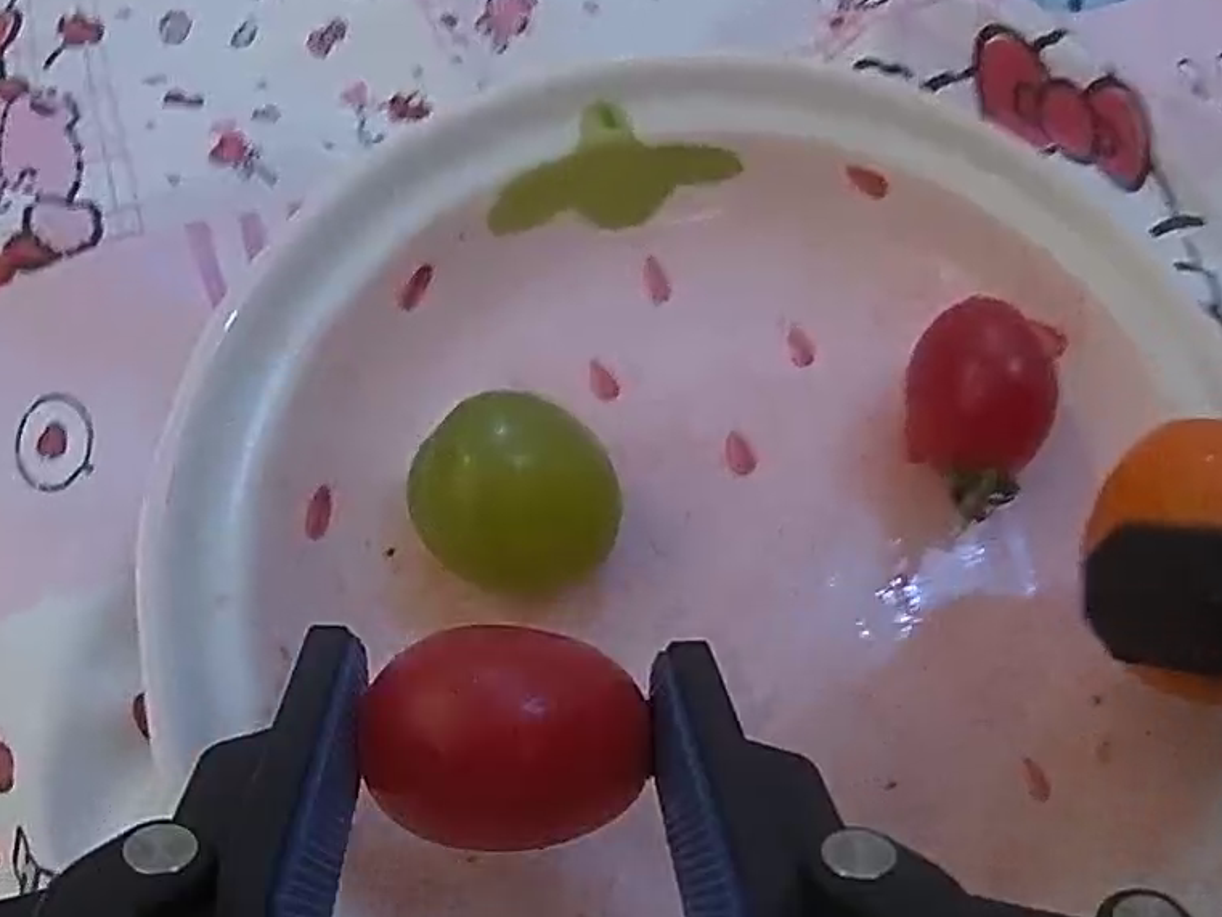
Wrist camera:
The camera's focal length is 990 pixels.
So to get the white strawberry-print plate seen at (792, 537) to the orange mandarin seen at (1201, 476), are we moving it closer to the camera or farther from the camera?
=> closer
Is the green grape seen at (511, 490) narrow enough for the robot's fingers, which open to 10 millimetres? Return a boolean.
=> false
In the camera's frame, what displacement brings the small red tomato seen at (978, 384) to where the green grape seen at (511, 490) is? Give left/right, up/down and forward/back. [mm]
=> left: 80 millimetres, down: 16 millimetres and back: 10 millimetres
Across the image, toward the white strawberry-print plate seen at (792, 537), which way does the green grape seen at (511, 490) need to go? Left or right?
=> right
